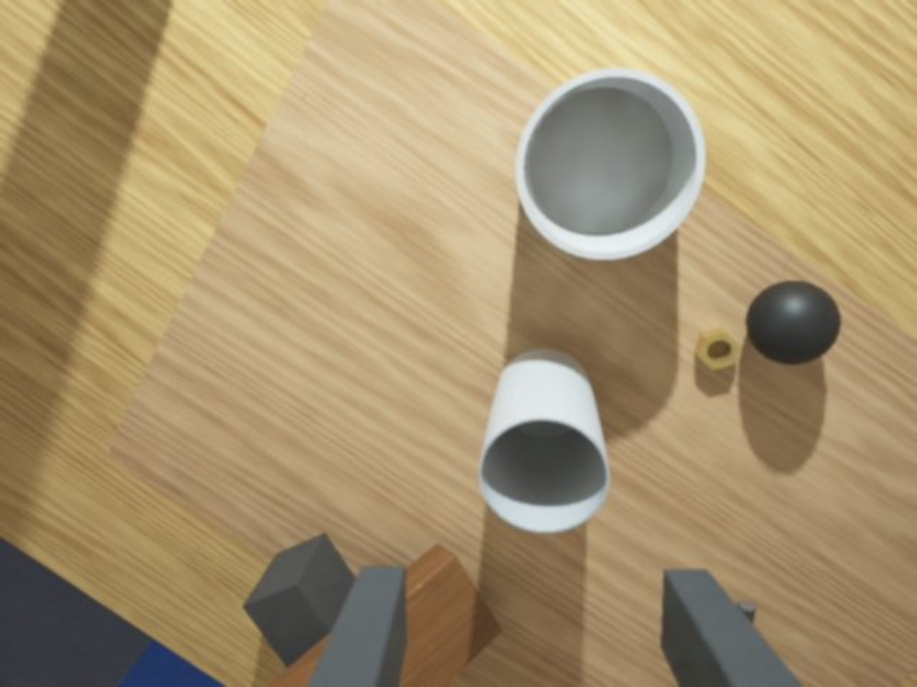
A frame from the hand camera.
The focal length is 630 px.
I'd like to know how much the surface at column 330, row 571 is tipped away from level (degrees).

~90 degrees

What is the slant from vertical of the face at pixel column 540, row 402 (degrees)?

~0 degrees

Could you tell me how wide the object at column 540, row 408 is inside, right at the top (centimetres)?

~5.5 centimetres

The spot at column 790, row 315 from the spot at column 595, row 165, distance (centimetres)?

~11.9 centimetres

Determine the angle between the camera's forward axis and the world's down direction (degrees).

~20 degrees

